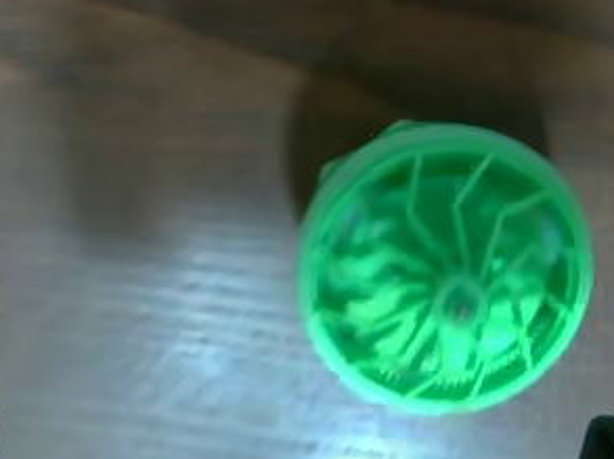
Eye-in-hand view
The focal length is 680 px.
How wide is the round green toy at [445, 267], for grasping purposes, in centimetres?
5.0
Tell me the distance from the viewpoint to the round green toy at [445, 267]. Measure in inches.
4.3
